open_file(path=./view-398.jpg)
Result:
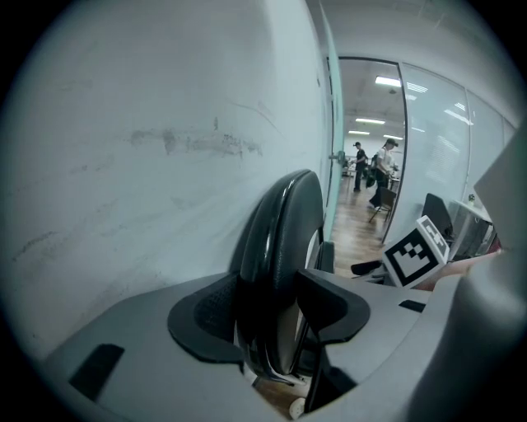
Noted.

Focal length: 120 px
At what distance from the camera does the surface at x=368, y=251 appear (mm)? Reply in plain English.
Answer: The photo places the surface at x=368, y=251 at a depth of 1253 mm.
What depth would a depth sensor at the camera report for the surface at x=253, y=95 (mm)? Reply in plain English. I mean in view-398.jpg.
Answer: From where the picture was taken, the surface at x=253, y=95 is about 84 mm away.
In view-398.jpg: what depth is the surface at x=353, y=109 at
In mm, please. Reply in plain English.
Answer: The distance from the camera to the surface at x=353, y=109 is 3552 mm.
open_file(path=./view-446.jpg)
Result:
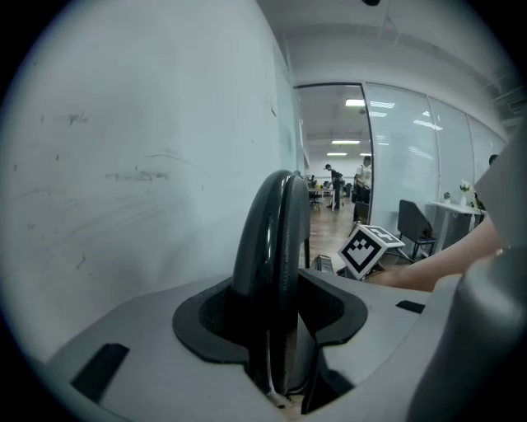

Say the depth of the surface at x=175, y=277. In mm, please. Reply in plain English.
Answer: From the look of it, the surface at x=175, y=277 is 189 mm from the camera.
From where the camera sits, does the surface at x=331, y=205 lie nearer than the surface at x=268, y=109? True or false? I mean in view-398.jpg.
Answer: false
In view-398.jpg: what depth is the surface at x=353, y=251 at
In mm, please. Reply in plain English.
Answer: The surface at x=353, y=251 appears at a camera distance of 1298 mm.
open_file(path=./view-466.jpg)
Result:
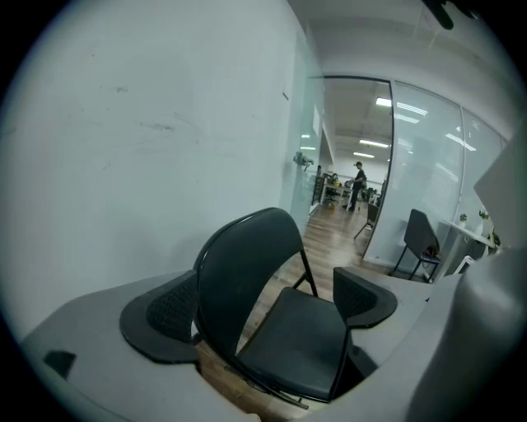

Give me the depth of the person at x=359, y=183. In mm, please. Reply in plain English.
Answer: Looking through the camera, the person at x=359, y=183 is about 3544 mm away.
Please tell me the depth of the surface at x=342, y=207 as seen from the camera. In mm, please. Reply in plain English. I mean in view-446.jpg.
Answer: The camera sees the surface at x=342, y=207 at a depth of 4360 mm.
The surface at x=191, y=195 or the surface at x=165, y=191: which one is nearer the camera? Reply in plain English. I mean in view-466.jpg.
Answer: In the depth comparison of the surface at x=191, y=195 and the surface at x=165, y=191, the closer one is the surface at x=165, y=191.
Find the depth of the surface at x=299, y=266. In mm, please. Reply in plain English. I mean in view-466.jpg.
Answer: The surface at x=299, y=266 has a depth from the camera of 1246 mm.
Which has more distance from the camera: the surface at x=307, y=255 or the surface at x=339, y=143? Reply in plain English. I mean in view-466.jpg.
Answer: Of the pair the surface at x=339, y=143 and the surface at x=307, y=255, the one farther out is the surface at x=339, y=143.
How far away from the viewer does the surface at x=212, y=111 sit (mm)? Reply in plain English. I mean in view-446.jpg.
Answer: The depth of the surface at x=212, y=111 is 248 mm.
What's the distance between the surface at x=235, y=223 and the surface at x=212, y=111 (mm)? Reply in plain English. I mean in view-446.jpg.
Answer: A string stretched from the surface at x=235, y=223 to the surface at x=212, y=111 would measure 318 mm.
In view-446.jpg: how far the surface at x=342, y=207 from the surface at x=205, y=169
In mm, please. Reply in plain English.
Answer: The distance from the surface at x=342, y=207 to the surface at x=205, y=169 is 5114 mm.
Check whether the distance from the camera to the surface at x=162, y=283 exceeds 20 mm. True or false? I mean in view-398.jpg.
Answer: true
